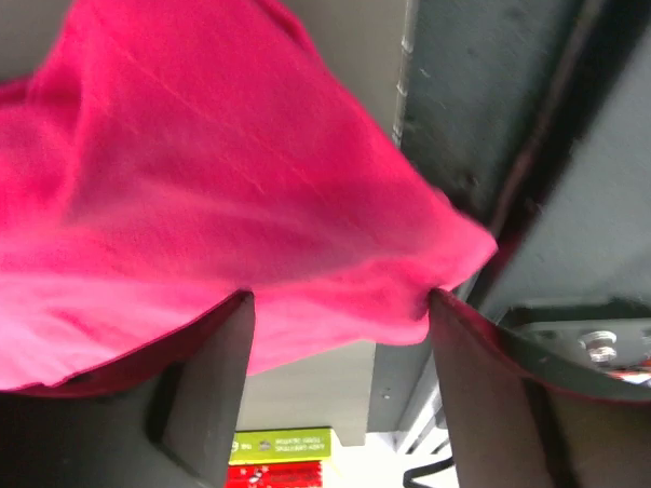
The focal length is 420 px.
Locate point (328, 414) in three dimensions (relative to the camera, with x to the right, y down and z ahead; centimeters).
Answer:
(0.3, 12.6, 31.1)

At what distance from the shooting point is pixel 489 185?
0.366 feet

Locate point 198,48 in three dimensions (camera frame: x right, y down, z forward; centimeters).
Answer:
(-2.1, -3.3, 7.0)

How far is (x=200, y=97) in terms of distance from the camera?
0.255 ft

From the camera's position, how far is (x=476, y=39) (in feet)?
0.255

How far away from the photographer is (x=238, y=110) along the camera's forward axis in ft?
0.260

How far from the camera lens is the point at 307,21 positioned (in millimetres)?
71

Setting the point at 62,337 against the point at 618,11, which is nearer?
the point at 618,11

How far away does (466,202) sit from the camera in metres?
0.117

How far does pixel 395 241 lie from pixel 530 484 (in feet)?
0.192

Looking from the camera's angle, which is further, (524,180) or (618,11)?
(524,180)

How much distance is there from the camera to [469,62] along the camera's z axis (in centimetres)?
8.2

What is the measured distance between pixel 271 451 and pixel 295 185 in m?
0.305

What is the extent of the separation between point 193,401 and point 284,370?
13.5 cm

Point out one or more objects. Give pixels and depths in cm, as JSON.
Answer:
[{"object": "shirt", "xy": [202, 201], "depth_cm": 9.8}]

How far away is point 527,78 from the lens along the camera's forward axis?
85 mm

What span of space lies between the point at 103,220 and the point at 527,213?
11.0 cm

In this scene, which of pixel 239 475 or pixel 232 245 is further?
pixel 239 475
